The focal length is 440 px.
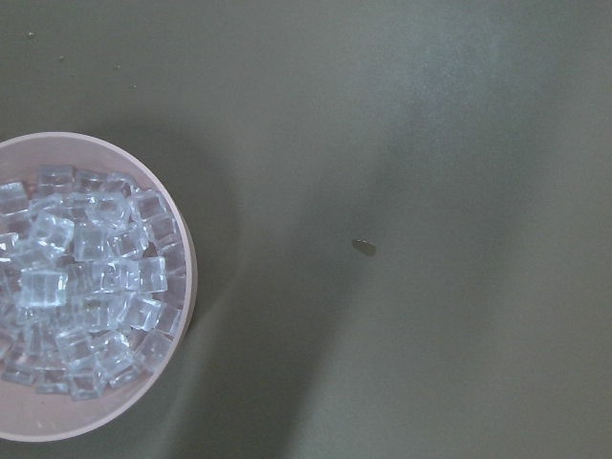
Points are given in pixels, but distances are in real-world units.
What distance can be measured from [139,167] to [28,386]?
0.621 feet

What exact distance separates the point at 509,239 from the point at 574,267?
0.056 metres

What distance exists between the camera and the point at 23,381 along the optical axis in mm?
329

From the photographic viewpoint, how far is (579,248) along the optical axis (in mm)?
363

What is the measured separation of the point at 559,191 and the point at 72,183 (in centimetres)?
39.2

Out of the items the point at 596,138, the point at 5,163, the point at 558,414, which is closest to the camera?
the point at 5,163

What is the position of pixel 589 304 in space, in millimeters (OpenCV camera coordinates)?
(229, 62, 357)

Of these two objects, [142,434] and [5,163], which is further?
[142,434]

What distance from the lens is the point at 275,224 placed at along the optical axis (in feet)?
1.251

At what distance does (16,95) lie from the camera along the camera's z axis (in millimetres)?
411

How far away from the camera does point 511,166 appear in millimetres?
375

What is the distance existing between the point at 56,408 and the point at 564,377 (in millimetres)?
388

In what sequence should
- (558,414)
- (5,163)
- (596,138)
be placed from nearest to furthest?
(5,163), (558,414), (596,138)

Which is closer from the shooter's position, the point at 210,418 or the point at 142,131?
the point at 210,418

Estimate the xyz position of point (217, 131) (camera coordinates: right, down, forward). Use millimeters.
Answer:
(-80, -86, 395)

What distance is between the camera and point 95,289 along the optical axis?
1.048ft

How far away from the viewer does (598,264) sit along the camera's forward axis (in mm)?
360

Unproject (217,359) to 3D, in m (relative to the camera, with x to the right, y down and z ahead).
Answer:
(-0.075, 0.110, 0.370)

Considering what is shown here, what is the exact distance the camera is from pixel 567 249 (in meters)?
0.363

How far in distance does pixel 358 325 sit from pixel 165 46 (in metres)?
0.305

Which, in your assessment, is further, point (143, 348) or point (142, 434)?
point (142, 434)

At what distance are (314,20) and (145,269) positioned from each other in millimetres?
264

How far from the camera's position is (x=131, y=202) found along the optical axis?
32.9cm
